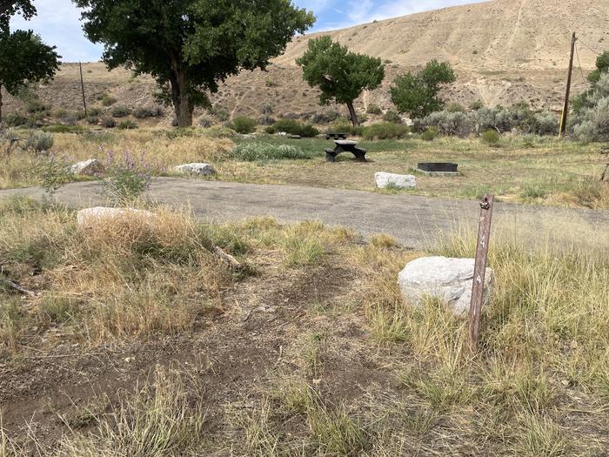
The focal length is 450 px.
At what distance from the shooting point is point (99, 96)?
5784 centimetres

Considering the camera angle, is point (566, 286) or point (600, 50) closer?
point (566, 286)

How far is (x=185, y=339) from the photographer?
3160mm

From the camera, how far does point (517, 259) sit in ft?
13.4

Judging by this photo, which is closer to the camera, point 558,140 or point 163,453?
point 163,453

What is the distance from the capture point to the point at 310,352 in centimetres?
290

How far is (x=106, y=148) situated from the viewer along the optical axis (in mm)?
14609

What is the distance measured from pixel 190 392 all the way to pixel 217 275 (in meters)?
1.64

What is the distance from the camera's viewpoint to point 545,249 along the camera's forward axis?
4062 mm

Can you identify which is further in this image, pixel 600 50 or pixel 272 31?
pixel 600 50

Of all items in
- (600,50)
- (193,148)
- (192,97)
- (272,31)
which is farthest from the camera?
(600,50)

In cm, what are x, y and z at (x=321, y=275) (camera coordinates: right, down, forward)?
(16, 45, 436)

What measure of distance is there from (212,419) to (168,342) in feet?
3.08

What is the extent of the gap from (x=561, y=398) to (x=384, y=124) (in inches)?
1070

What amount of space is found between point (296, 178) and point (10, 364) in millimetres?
10324

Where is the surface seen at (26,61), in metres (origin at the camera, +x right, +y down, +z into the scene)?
(-12.57, -7.55, 20.44)

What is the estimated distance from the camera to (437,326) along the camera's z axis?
3.09 meters

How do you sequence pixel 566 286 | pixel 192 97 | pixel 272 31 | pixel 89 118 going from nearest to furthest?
pixel 566 286 → pixel 272 31 → pixel 192 97 → pixel 89 118

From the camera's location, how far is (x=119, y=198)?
6.02m

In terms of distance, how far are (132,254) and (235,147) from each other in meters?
13.8

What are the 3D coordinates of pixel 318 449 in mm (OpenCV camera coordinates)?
(65, 1008, 2062)

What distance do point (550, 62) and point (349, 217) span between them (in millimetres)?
74729

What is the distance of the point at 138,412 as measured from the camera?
7.52 ft
